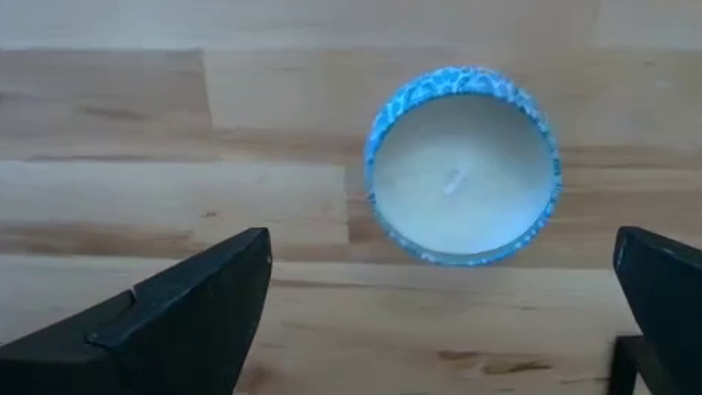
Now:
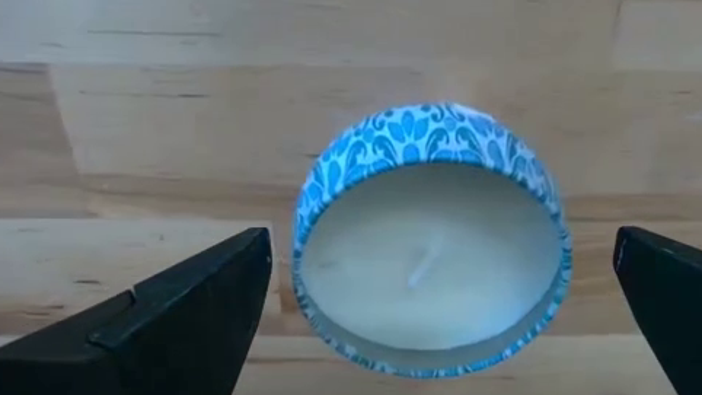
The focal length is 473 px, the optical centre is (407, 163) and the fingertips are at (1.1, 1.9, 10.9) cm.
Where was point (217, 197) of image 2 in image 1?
[308, 145]
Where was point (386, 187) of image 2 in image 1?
[431, 116]
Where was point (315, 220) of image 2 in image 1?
[383, 137]
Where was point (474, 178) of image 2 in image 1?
[490, 108]
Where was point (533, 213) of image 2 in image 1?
[532, 137]
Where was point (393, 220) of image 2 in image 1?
[435, 145]
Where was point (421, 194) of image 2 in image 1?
[455, 124]
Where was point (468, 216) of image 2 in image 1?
[487, 143]
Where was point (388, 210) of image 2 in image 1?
[431, 137]
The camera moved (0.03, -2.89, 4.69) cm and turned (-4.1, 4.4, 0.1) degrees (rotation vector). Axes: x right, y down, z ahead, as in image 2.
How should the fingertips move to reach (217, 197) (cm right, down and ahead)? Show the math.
Match in image 1: (308, 145)
Lens distortion: small
Without the rotation = (308, 145) rotated by (4.1, -4.4, -0.1) degrees = (269, 110)
Parallax in y = 110 - 197 = -87 px
Pixels from centre = 110 - 163 = -53 px
Depth = (focal length * move down - pixels from centre * move ahead) / parallax = (473 * (-2.89) - (-53) * 4.69) / (-87) = (-1366.97 - (-248.57)) / (-87) = -1118.4 / (-87) = 12.9 cm
Right of the camera = (x - centre x) * depth / focal length = (217 - 407) * 12.9 / 473 = -5.2 cm
Down from the camera = (y - centre y) * depth / focal length = (197 - 163) * 12.9 / 473 = 0.9 cm
From the fingertips = (right, down, depth) - fingertips = (-5.2, 0.9, 12.9) - (1.1, 1.9, 10.9) = (-6.3, -1.0, 2.0) cm
Would the fingertips close on that exact spot? no
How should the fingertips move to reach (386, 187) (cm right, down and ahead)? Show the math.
Match in image 1: (431, 116)
Lens distortion: small
Without the rotation = (431, 116) rotated by (4.1, -4.4, -0.1) degrees = (395, 82)
Parallax in y = 82 - 187 = -105 px
Pixels from centre = 82 - 163 = -81 px
Depth = (focal length * move down - pixels from centre * move ahead) / parallax = (473 * (-2.89) - (-81) * 4.69) / (-105) = (-1366.97 - (-379.89)) / (-105) = -987.08 / (-105) = 9.4 cm
Right of the camera = (x - centre x) * depth / focal length = (386 - 407) * 9.4 / 473 = -0.4 cm
Down from the camera = (y - centre y) * depth / focal length = (187 - 163) * 9.4 / 473 = 0.5 cm
From the fingertips = (right, down, depth) - fingertips = (-0.4, 0.5, 9.4) - (1.1, 1.9, 10.9) = (-1.5, -1.4, -1.5) cm
Would the fingertips close on that exact spot? maybe
